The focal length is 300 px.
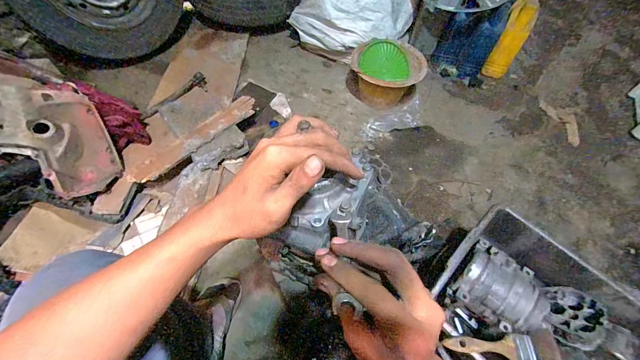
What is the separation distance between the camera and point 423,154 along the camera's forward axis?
99.9cm

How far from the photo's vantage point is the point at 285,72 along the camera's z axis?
1.19 meters

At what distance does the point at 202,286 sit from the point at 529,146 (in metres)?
1.16

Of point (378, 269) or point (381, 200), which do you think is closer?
point (378, 269)

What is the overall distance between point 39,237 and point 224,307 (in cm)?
49.3

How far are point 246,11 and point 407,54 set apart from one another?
71.1cm

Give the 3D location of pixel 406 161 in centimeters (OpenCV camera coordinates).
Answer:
(29.1, -6.3, 99.5)

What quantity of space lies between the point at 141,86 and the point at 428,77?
3.675 ft

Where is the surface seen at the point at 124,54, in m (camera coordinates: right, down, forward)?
(-0.748, -0.479, 1.130)

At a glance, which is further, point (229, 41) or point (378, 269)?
point (229, 41)

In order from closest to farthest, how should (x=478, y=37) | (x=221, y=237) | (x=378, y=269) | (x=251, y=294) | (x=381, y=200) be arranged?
(x=378, y=269) < (x=221, y=237) < (x=381, y=200) < (x=251, y=294) < (x=478, y=37)

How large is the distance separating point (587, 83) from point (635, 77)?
134 mm

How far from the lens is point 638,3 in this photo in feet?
3.66

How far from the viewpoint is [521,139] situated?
42.41 inches

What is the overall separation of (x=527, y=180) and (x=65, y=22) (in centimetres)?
164.1

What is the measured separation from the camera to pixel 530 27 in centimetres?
107.2

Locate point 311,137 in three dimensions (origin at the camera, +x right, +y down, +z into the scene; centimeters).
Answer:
(-0.8, -4.0, 28.1)

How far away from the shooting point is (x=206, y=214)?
0.27 m

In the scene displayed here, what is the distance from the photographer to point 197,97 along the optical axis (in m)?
1.02

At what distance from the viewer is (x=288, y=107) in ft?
3.54

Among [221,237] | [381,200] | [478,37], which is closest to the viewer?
[221,237]

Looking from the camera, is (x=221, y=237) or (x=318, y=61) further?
(x=318, y=61)

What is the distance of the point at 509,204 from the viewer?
0.94m
